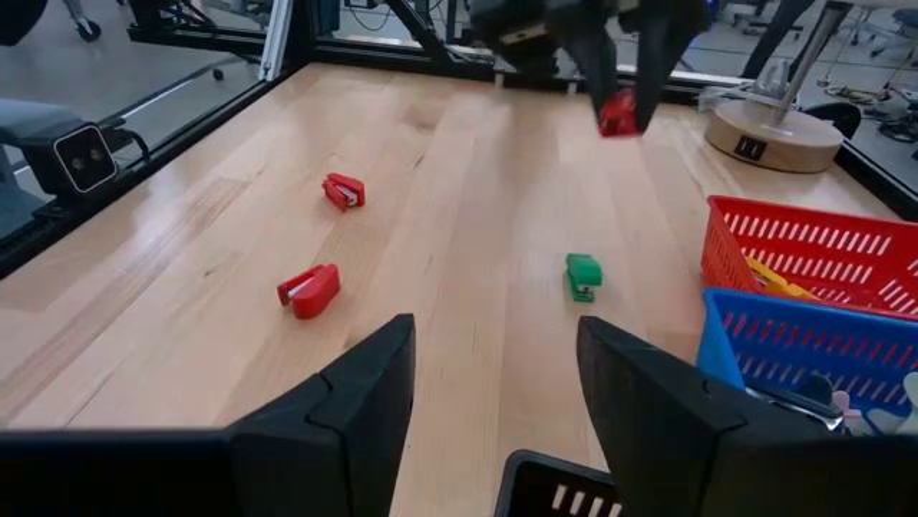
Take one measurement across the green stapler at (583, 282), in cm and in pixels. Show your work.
Real size ≈ 3.5 cm
Edge pixels: (583, 253), (583, 302)
Size in the image = 302 − 253 = 49 px
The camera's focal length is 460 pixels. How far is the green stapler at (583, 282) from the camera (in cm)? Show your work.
Depth = focal length × real size ÷ size in the image = 460 × 3.5 ÷ 49 = 32.9 cm
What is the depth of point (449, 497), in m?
0.208
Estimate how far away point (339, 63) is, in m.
0.716
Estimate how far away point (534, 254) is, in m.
0.361
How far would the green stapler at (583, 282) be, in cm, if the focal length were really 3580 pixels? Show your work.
Depth = focal length × real size ÷ size in the image = 3580 × 3.5 ÷ 49 = 255.7 cm
